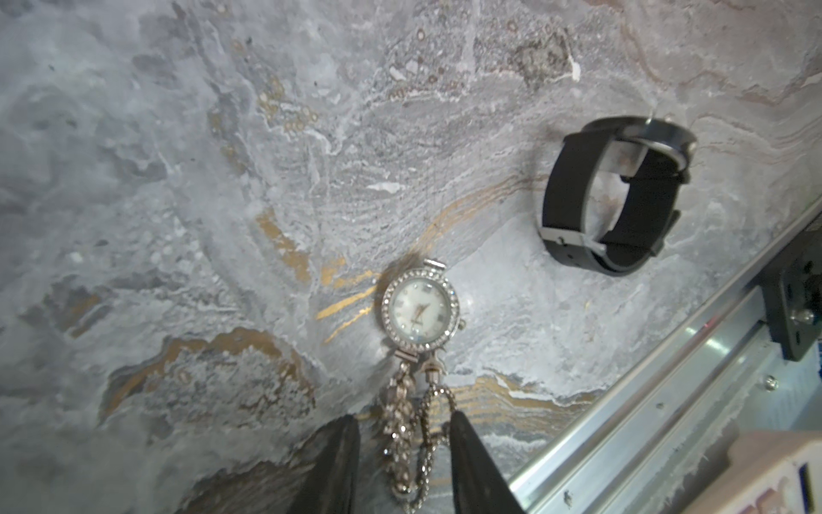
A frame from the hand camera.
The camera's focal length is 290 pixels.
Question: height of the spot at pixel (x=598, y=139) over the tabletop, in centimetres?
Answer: 2.5 cm

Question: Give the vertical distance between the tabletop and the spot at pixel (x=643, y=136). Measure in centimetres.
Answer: 3.4 cm

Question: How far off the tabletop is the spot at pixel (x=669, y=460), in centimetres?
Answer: 0.0 cm

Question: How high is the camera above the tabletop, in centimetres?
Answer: 9.6 cm

